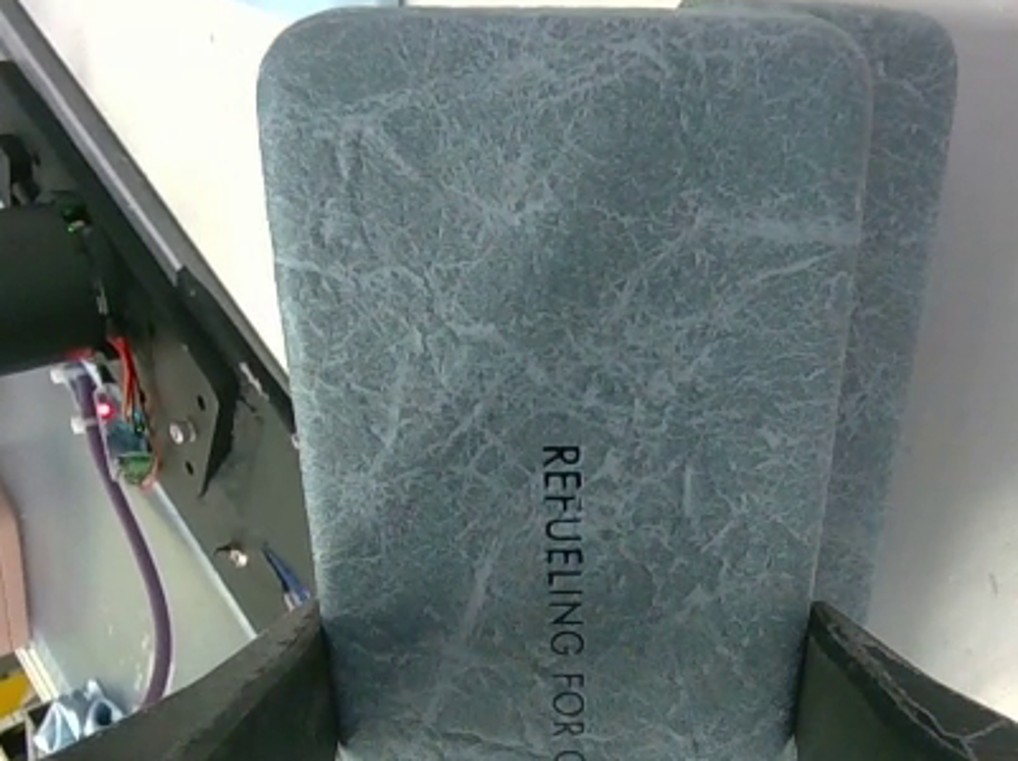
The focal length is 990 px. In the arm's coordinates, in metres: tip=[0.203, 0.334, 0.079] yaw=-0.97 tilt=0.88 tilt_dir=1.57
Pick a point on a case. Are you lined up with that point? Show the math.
Case: at (562, 404)
Spot straight below the gripper: (571, 620)
Offset right in the image ≈ 0.013 m
Offset up in the image ≈ 0.041 m
Image right, in the arm's axes = (cos(yaw), sin(yaw)) = (cos(-0.97), sin(-0.97)) = (0.565, -0.825)
Image up, in the arm's axes = (-sin(yaw), cos(yaw)) = (0.825, 0.565)
Move = offset right · image right + offset up · image up = 0.013 · (0.565, -0.825) + 0.041 · (0.825, 0.565) = (0.041, 0.012) m
Goal = tip + move = (0.203, 0.334) + (0.041, 0.012) = (0.244, 0.346) m
Length of the move = √(0.041² + 0.012²) = 0.043 m
Lined up (within 0.02 m)? 0.043 ≥ 0.02, so no
